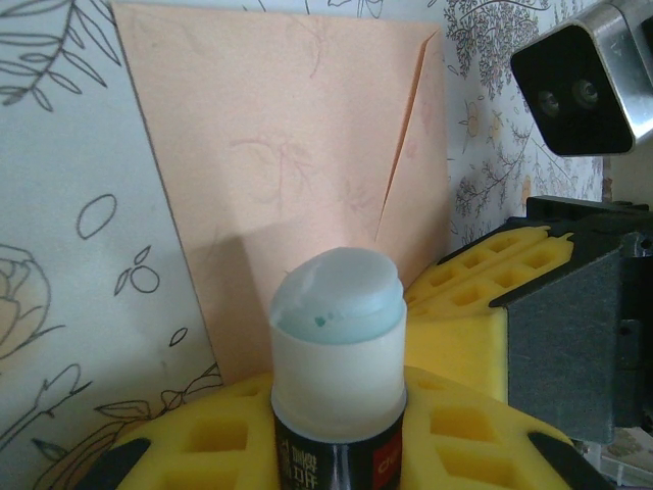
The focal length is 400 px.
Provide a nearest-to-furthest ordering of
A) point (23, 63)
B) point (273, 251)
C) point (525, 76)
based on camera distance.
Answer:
point (23, 63)
point (273, 251)
point (525, 76)

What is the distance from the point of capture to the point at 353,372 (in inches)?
2.36

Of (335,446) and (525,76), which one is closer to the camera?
(335,446)

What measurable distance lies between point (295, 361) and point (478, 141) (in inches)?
6.11

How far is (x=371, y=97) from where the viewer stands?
0.381ft

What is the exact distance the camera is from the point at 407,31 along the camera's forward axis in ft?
0.425

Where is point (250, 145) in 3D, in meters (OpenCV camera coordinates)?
(-0.017, -0.022, 0.086)

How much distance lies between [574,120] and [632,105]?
0.065 ft

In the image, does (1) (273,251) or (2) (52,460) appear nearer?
(2) (52,460)

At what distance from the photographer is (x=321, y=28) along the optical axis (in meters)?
0.100

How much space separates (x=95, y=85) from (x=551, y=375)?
0.407 feet

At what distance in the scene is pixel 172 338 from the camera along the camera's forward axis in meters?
0.077

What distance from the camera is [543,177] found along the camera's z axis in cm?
27.4

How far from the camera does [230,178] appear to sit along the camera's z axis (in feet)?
0.271

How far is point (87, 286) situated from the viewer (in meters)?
0.065

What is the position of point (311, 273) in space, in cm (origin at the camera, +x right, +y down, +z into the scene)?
(-0.3, 0.5, 6.6)

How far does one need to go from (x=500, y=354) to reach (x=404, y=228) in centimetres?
5.0

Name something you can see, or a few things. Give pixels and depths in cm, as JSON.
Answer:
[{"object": "envelope", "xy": [287, 153], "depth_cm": 9.3}, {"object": "uncapped glue stick", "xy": [337, 338], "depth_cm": 5.8}]
